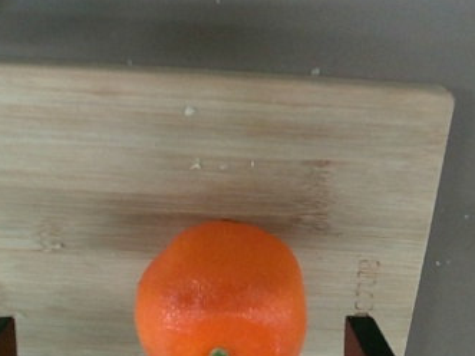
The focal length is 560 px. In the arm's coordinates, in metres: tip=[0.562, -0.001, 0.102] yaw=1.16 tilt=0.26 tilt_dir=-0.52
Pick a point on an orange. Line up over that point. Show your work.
Orange: at (220, 297)
Where the gripper would land: (199, 184)
Error right in the picture ≈ 0.010 m
Error up in the picture ≈ -0.023 m
Picture right, in the arm's axes = (cos(yaw), sin(yaw)) = (cos(1.16), sin(1.16)) = (0.399, 0.917)
Picture up, in the arm's axes = (-sin(yaw), cos(yaw)) = (-0.917, 0.399)
Move = error right × picture right + error up × picture up = 0.010 × (0.399, 0.917) + (-0.023) × (-0.917, 0.399) = (0.025, 0.000) m
Goal = tip + move = (0.562, -0.001) + (0.025, 0.000) = (0.587, -0.001) m
Length of the move = √(0.025² + 0.000²) = 0.025 m
Lined up to begin with (within 0.02 m)? 0.025 ≥ 0.02, so no
